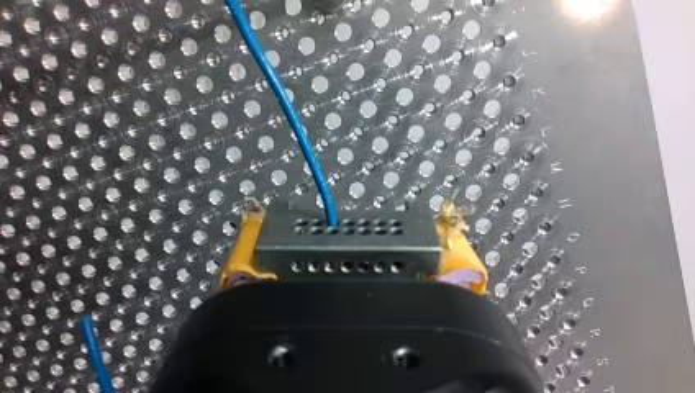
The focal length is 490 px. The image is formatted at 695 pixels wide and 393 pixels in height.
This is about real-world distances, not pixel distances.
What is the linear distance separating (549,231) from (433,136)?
82mm

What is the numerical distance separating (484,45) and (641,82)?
0.078m

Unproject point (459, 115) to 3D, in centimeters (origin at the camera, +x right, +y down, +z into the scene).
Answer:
(5.9, -4.6, 25.5)

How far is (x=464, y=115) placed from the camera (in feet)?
0.836

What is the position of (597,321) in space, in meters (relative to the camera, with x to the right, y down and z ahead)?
(0.142, 0.067, 0.279)

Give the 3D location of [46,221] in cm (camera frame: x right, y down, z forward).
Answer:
(-18.6, 1.2, 30.6)

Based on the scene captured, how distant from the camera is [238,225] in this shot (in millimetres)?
290

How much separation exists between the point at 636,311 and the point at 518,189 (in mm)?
98

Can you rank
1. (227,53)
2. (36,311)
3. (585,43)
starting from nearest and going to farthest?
(585,43) → (227,53) → (36,311)

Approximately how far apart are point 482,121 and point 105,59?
20.7cm

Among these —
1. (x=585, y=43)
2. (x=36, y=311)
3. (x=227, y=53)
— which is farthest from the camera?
(x=36, y=311)

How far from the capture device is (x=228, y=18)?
10.08 inches

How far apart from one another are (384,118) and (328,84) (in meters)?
0.035

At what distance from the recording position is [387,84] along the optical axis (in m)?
0.255

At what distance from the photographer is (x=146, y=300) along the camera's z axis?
0.315 meters

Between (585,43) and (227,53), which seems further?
(227,53)

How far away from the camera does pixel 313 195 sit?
0.279 m

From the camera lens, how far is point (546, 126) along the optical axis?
0.824 feet

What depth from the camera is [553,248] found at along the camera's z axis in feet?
0.884

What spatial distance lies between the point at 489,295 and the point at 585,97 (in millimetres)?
118

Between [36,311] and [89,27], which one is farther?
[36,311]

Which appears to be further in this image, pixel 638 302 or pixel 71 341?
pixel 71 341

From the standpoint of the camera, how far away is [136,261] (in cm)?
30.6
